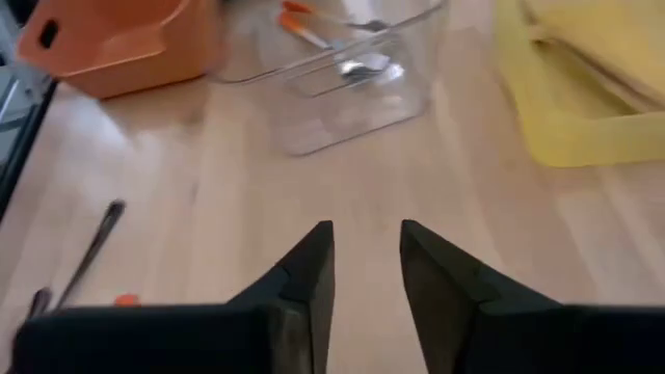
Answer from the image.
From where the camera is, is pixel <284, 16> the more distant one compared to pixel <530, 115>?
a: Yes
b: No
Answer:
a
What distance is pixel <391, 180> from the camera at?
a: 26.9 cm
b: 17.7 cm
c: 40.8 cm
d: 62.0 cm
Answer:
a
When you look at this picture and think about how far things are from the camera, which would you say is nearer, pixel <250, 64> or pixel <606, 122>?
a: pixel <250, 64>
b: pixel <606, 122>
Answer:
b
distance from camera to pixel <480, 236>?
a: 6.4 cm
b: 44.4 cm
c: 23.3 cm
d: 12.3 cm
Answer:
c
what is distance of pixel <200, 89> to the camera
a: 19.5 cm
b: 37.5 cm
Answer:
b
